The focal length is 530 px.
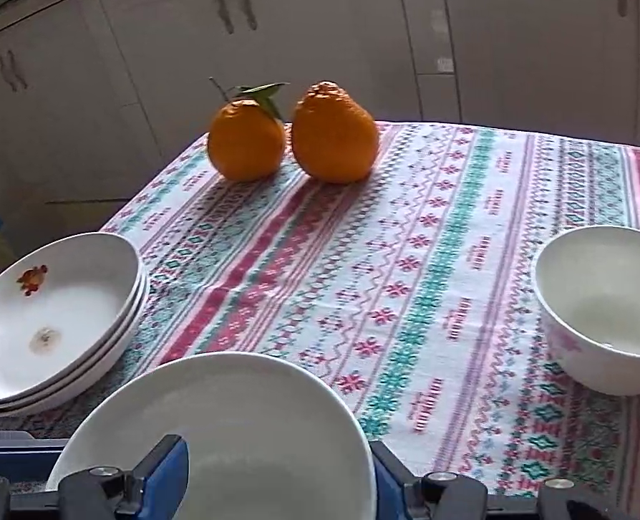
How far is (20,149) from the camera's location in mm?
1663

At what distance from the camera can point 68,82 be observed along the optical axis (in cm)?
139.1

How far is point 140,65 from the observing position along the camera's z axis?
50.55 inches

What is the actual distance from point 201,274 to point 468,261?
210 mm

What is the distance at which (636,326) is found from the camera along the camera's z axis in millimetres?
291

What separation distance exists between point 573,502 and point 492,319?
26.0 cm

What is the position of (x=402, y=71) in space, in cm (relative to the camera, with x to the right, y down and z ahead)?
(17.8, -40.2, 107.5)

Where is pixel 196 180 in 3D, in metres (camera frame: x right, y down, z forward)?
(-0.132, -0.089, 0.566)

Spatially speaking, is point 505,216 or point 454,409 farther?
point 505,216

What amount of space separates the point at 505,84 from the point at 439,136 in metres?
0.582

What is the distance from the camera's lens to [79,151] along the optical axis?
1.570 metres

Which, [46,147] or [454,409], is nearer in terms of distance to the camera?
[454,409]

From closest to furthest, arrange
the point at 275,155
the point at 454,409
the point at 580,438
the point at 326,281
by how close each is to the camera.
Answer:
the point at 580,438
the point at 454,409
the point at 326,281
the point at 275,155

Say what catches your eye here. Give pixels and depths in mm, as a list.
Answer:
- patterned tablecloth (436,280): 370 mm
- table white kitchen cabinets (507,15): 912 mm

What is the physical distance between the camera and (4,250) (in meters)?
1.257

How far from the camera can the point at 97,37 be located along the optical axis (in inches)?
49.58

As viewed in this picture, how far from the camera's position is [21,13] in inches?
49.48

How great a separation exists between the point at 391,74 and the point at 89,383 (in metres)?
0.956
